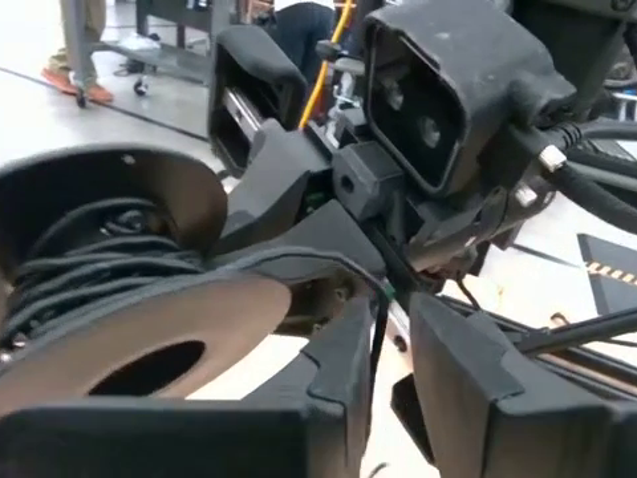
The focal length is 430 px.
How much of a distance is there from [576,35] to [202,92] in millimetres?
3886

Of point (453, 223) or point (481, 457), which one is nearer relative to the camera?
point (481, 457)

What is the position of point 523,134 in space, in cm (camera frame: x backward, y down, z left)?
(-12.2, -3.1, -6.0)

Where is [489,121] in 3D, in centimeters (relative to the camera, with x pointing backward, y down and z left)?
(-11.9, -3.3, -4.8)

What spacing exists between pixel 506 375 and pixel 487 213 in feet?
0.347

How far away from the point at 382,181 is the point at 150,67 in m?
4.054

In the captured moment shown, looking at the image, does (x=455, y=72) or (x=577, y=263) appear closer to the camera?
(x=455, y=72)

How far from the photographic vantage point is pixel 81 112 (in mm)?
2905

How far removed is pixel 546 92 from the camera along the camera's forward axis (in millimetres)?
113

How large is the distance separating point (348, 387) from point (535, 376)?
0.028 metres

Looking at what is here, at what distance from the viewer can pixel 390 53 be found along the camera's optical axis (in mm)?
131

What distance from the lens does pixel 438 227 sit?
0.479 feet

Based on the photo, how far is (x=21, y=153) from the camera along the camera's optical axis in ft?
7.602

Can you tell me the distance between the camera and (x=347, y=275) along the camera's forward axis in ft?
0.451

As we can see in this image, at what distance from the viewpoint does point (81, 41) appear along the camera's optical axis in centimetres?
289.9

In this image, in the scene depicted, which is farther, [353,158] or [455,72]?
[353,158]

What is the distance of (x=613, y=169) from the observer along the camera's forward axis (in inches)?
31.15
